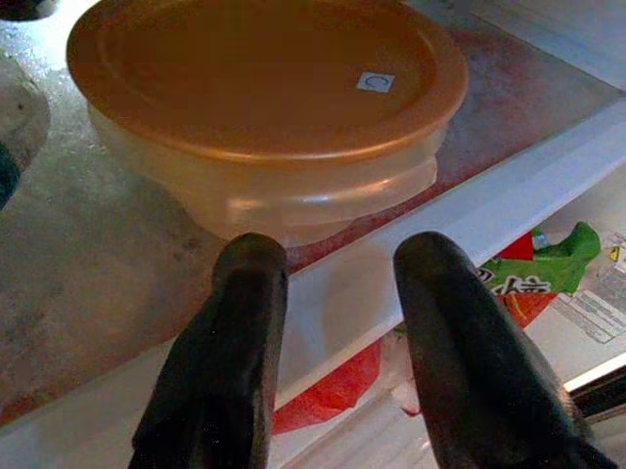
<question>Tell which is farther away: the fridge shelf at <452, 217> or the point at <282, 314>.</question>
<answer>The fridge shelf at <452, 217></answer>
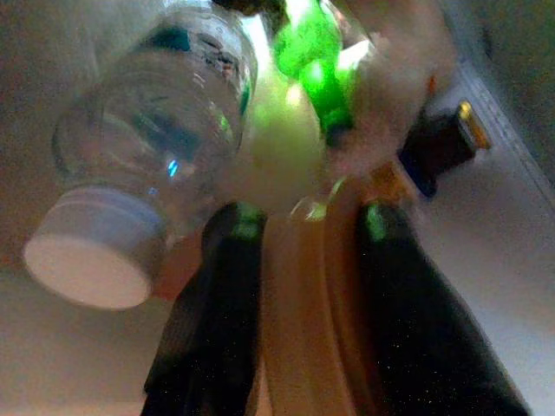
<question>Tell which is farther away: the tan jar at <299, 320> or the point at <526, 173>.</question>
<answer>The point at <526, 173></answer>
